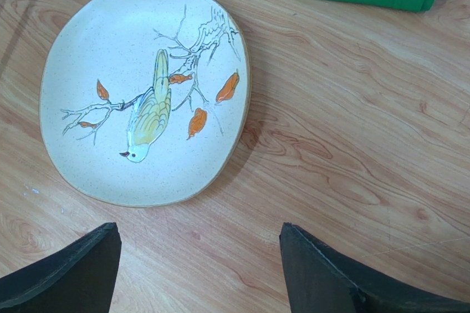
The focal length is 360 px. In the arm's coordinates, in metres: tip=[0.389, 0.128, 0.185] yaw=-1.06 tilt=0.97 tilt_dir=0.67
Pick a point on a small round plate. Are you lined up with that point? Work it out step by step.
Small round plate: pixel (144, 94)
Spot straight below the gripper: (244, 223)
Gap right in the picture ≈ -0.089 m
Gap up in the picture ≈ 0.117 m
Picture right, in the arm's axes = (cos(yaw), sin(yaw)) = (cos(-1.06), sin(-1.06)) = (0.489, -0.872)
Picture up, in the arm's axes = (-sin(yaw), cos(yaw)) = (0.872, 0.489)
Move = gap right × picture right + gap up × picture up = -0.089 × (0.489, -0.872) + 0.117 × (0.872, 0.489) = (0.059, 0.135) m
Target = tip + move = (0.389, 0.128) + (0.059, 0.135) = (0.448, 0.263) m
Length of the move = √(0.059² + 0.135²) = 0.147 m
Lined up (within 0.02 m)? 0.147 ≥ 0.02, so no
